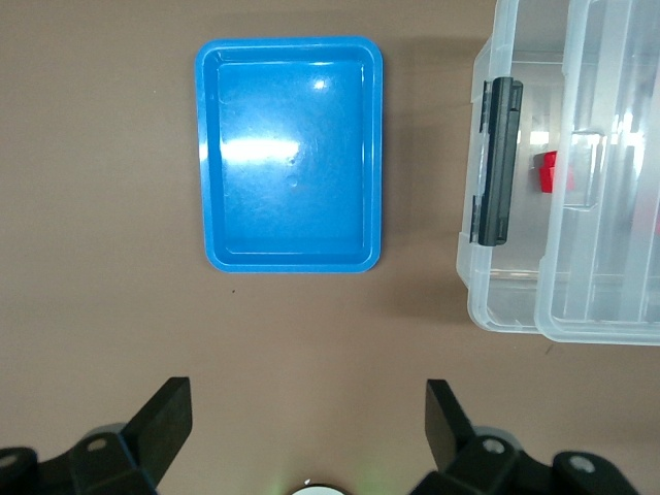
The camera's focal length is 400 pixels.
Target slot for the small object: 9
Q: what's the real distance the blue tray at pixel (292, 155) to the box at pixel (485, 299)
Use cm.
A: 34.2 cm.
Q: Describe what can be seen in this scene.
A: A shallow tray and a clear plastic container rest on a plain brownish surface, with a small red object visible in the container. Two dark gripper fingers reach in from the bottom of the view.
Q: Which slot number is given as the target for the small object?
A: Slot 9
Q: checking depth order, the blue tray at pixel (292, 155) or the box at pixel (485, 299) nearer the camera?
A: The box.
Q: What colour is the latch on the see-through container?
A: The latch is black.
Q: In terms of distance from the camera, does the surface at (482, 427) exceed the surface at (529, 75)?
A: Yep.
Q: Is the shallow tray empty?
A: Yes, it is empty.
